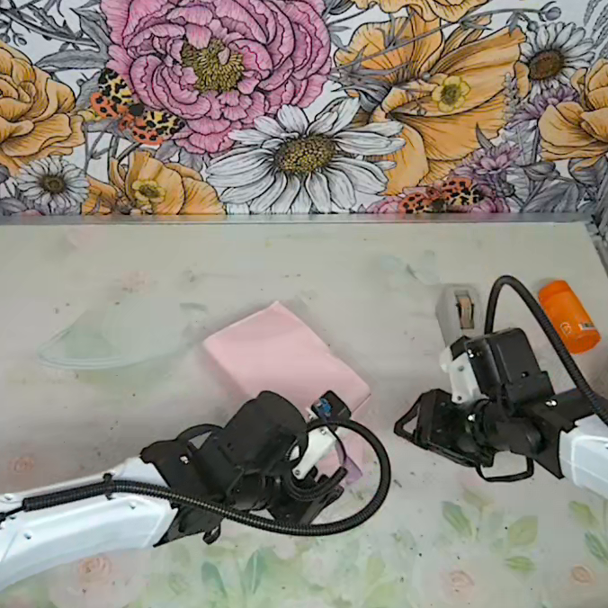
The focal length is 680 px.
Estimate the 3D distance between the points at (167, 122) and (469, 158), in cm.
52.6
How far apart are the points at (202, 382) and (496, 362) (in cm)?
46.0
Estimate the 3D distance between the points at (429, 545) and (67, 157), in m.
0.84
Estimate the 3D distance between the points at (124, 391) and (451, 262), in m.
0.60
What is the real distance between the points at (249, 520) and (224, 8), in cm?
72.8
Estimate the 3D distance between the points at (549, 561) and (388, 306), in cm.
45.0
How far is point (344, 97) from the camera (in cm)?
109.7
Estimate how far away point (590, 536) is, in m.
0.88
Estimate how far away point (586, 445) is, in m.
0.59
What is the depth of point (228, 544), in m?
0.87
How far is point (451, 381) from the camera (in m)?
0.81
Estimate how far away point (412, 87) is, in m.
1.08
